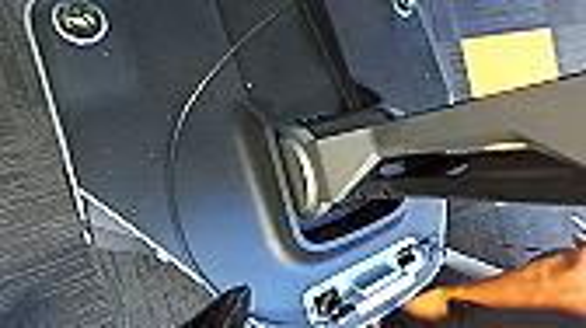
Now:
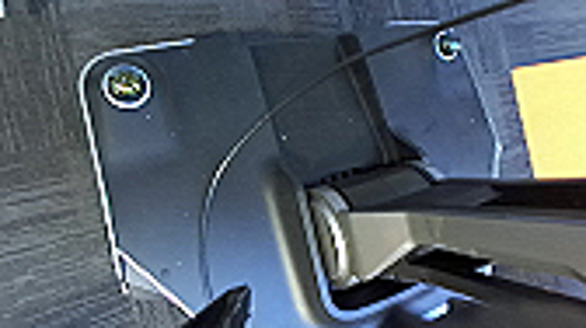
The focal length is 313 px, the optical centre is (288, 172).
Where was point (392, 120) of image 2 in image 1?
[353, 68]
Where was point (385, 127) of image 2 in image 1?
[347, 74]
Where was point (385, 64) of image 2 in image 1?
[346, 15]
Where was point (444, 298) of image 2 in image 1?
[406, 232]
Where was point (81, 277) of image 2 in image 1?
[38, 242]
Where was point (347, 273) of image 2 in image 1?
[315, 203]
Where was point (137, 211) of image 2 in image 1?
[99, 150]
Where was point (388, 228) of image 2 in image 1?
[354, 145]
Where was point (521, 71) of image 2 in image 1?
[469, 42]
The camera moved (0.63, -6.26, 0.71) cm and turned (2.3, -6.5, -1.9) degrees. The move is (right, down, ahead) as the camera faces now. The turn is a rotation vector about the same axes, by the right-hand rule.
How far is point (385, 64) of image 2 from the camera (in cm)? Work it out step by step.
Same point in image 1: (346, 15)
Lens distortion: small
Corrected for the turn = (346, 15) rotated by (-2.3, 6.5, 1.9) degrees = (387, 29)
Disparity in y = 29 - 64 = -35 px
Pixels from centre = 29 - 172 = -143 px
Depth = (focal length * move down - pixels from centre * move ahead) / disparity = (313 * (-6.26) - (-143) * 0.71) / (-35) = (-1959.38 - (-101.53)) / (-35) = -1857.85 / (-35) = 53.1 cm
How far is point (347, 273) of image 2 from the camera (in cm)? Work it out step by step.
Same point in image 1: (315, 203)
Lens distortion: small
Corrected for the turn = (315, 203) rotated by (-2.3, 6.5, 1.9) degrees = (350, 218)
Disparity in y = 218 - 273 = -55 px
Pixels from centre = 218 - 172 = 46 px
Depth = (focal length * move down - pixels from centre * move ahead) / disparity = (313 * (-6.26) - 46 * 0.71) / (-55) = (-1959.38 - 32.66) / (-55) = -1992.04 / (-55) = 36.2 cm
